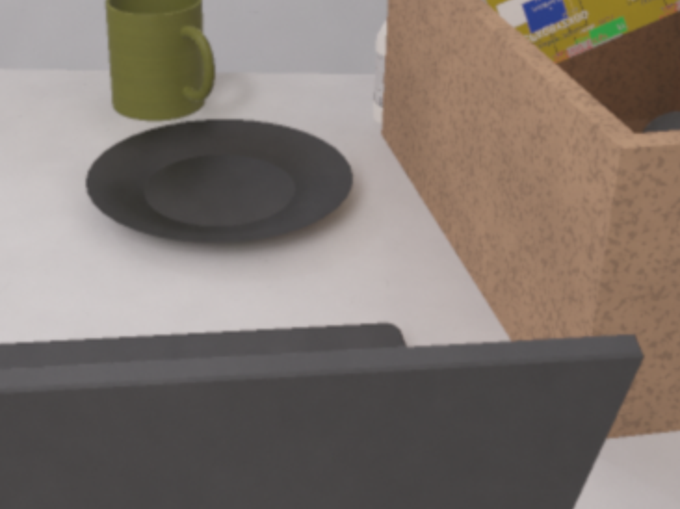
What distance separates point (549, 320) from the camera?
60.1cm

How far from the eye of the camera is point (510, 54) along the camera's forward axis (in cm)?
61.0

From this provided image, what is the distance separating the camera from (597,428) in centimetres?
34.7

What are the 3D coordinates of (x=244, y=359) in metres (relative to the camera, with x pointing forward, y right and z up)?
(0.305, -0.027, -0.029)

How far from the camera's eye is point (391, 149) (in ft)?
2.870

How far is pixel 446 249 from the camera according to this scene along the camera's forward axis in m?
0.746

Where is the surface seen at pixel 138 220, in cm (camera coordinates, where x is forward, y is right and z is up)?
(73.9, -14.0, 2.3)

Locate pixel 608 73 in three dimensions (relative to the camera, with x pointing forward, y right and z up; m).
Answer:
(0.904, 0.221, 0.151)

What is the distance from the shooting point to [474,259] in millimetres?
707

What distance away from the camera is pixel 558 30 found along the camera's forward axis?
0.731 m

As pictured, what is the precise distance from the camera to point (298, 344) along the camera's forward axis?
62.7 centimetres

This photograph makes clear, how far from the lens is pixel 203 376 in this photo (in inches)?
11.82
